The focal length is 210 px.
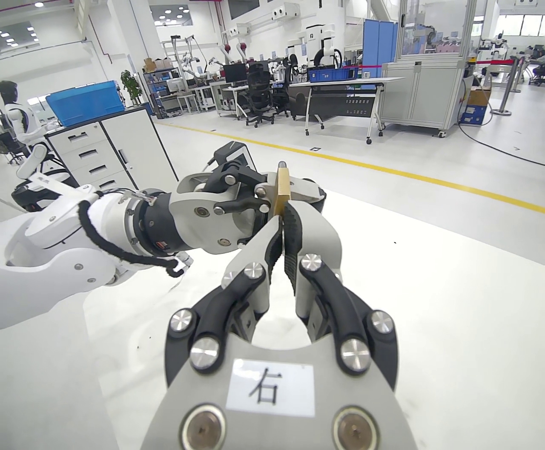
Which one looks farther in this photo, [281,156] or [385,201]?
[281,156]

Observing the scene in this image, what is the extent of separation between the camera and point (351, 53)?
5275 mm

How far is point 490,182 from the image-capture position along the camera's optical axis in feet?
5.389

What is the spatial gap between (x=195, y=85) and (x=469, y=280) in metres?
6.951

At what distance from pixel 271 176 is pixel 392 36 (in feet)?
25.878

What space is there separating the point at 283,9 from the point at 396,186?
6254 millimetres

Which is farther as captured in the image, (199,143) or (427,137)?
(199,143)

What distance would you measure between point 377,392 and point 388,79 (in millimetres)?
3206

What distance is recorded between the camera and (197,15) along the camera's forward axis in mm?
5804

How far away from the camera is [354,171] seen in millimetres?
2171

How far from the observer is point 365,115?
2870 mm

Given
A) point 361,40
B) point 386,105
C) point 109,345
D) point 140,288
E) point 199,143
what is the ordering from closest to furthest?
point 109,345 < point 140,288 < point 386,105 < point 199,143 < point 361,40

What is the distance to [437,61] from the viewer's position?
2.276 m

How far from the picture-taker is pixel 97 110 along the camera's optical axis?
1.561 metres

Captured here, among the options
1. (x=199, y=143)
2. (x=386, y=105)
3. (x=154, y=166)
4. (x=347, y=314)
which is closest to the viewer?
(x=347, y=314)

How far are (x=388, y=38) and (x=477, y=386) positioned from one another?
25.673 ft

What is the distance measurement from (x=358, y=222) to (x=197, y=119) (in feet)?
20.785

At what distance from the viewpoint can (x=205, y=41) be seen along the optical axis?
20.210ft

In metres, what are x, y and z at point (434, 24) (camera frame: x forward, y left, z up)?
(2.213, -1.875, 2.156)

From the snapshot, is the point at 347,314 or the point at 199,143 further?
the point at 199,143

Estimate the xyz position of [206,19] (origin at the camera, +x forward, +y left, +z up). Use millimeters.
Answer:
(5957, 2162, 5784)

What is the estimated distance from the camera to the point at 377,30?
210.84 inches

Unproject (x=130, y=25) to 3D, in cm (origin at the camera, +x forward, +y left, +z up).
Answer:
(456.3, 360.1, 447.5)
